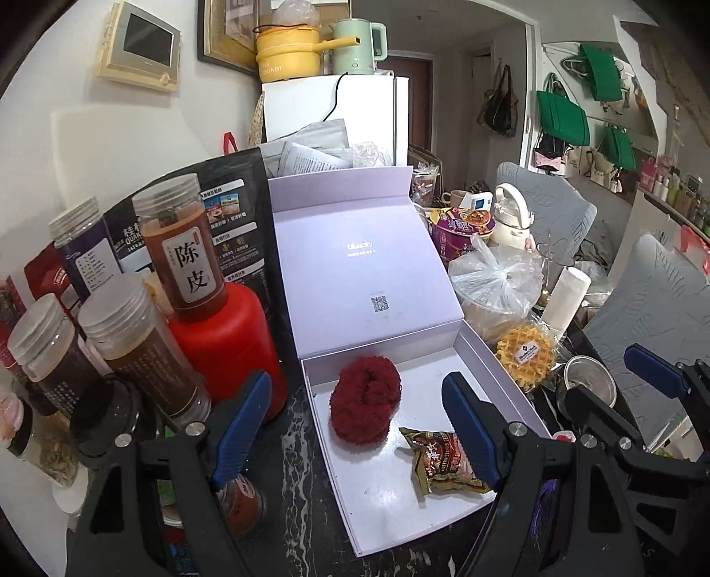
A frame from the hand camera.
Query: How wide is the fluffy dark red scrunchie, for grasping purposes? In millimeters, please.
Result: 70
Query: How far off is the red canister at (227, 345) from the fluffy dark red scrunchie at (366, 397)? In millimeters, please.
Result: 150
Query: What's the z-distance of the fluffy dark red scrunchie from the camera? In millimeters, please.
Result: 275
